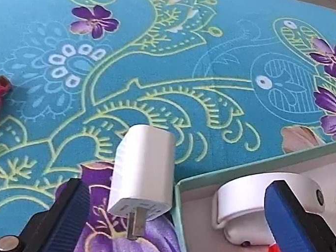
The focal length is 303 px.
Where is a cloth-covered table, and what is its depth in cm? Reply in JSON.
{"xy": [219, 31], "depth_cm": 27.9}
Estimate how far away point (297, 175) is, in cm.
15.0
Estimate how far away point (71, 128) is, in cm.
19.6
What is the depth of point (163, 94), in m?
0.226
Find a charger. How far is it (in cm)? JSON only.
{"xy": [142, 174], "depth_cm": 14.6}
